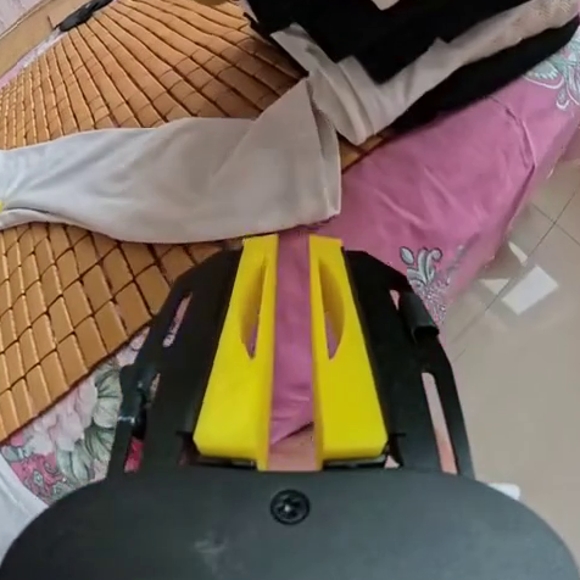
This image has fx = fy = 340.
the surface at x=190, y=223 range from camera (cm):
23
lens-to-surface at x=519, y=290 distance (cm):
62
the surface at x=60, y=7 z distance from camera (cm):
65
